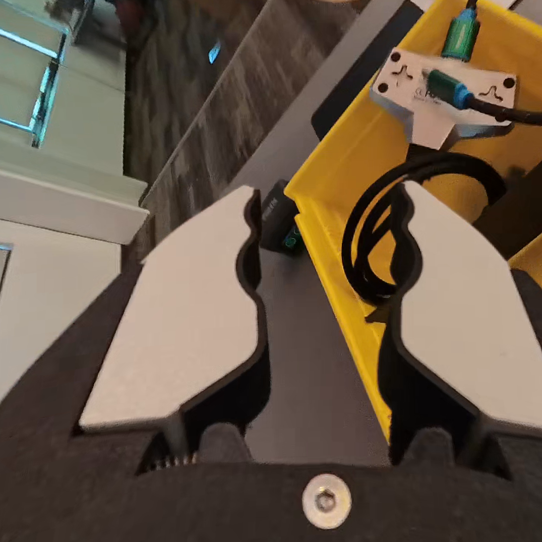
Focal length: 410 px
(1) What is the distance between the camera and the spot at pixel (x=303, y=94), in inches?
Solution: 21.9 inches
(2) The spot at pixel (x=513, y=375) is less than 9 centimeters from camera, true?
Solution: yes
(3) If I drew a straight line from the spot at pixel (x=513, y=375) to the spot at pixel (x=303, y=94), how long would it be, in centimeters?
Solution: 56.1 centimeters
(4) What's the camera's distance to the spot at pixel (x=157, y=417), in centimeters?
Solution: 6.9 centimeters
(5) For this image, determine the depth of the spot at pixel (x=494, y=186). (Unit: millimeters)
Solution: 250 millimeters
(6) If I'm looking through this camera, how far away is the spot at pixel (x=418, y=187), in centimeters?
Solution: 11.6 centimeters
